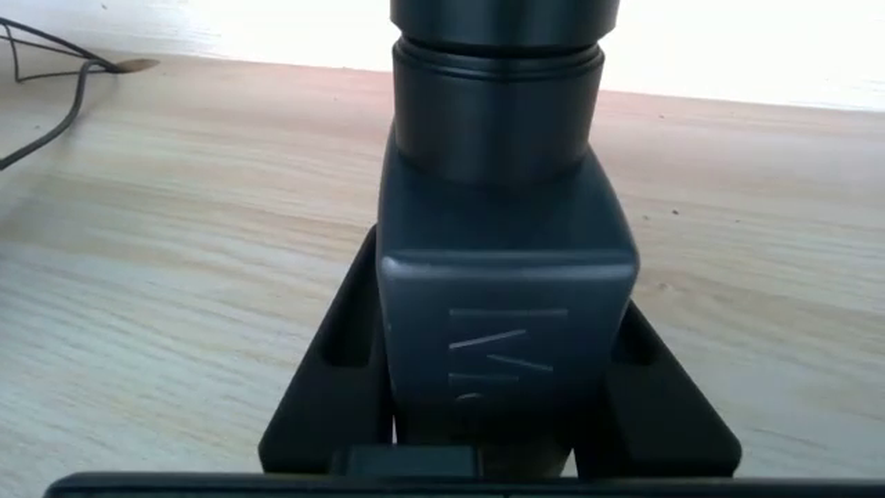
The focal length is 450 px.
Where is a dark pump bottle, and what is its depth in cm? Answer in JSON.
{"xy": [508, 256], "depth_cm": 6.0}
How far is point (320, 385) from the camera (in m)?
0.075
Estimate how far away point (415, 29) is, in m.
0.060
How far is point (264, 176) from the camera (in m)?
0.253
